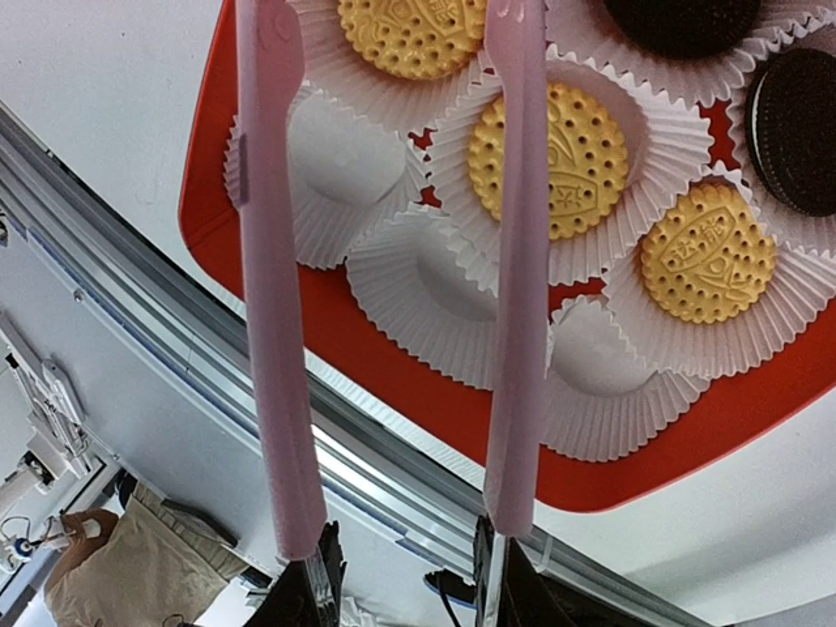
Query: Tell me how much farther the gripper must advance to line up with the golden cookie at (709, 257).
1. 5.2 cm
2. 24.8 cm
3. 11.3 cm
4. 2.4 cm
Result: 1
Query: For the fingers to point straight at the golden cookie at (709, 257), how much horizontal and vertical travel is needed?
1. left by 9.5 cm, down by 5.1 cm
2. left by 9.5 cm, up by 5.1 cm
3. right by 9.5 cm, down by 5.1 cm
4. right by 9.5 cm, up by 5.1 cm
Result: 4
Query: To get my fingers lined up with the white paper cup at (581, 26), which way and how far do I move sideways?
1. right by 4.5 cm
2. left by 4.5 cm
Result: 1
